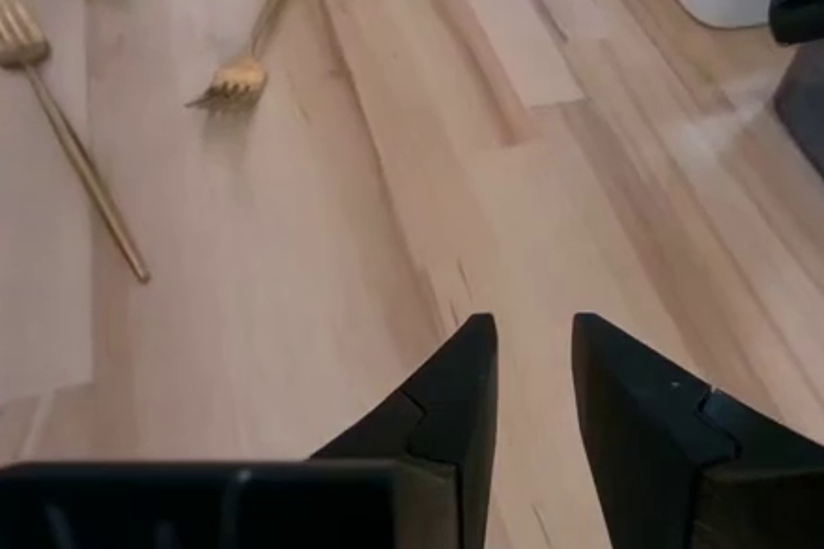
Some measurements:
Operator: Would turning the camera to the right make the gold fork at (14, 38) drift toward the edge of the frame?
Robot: Yes.
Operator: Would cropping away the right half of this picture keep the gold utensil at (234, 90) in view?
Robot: Yes.
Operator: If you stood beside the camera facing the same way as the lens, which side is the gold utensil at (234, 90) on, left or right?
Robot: Left.
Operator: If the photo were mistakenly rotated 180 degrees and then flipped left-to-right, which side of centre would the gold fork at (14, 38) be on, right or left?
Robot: Left.
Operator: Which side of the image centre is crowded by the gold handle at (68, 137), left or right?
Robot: Left.
